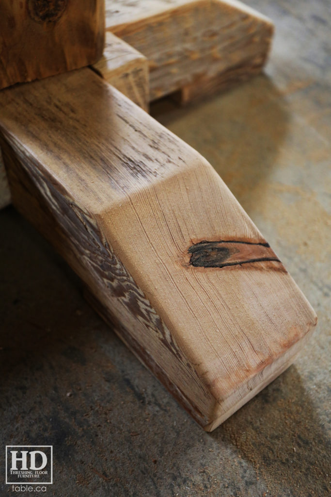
In the real scene, the dark knot in wood at (229,253) and the spot at pixel (31,104) are separated by twenty-three centimetres, point to point.
Measured from the camera, the dark knot in wood at (229,253) is fifty-seven centimetres away.
The distance between the lens and the spot at pixel (66,412) is sixty-one centimetres.
In this image, the depth of the spot at pixel (38,256) is roughly seventy-three centimetres.
In this photo, of the spot at pixel (198,336) and the spot at pixel (31,104), the more distant one is the spot at pixel (31,104).
